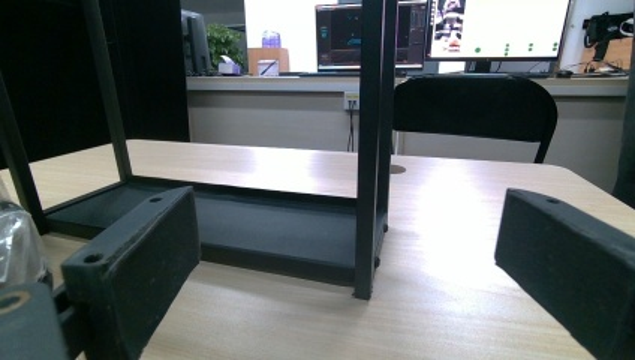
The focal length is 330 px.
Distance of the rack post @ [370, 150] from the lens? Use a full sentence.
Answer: Looking through the camera, the rack post @ [370, 150] is about 7.5 inches away.
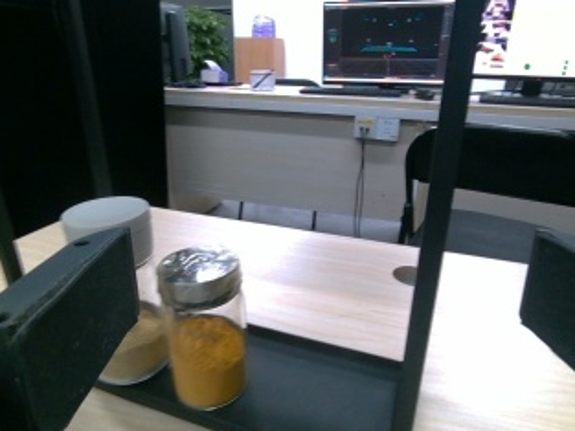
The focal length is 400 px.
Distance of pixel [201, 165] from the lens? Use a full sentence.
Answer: Looking through the camera, pixel [201, 165] is about 79.3 inches away.
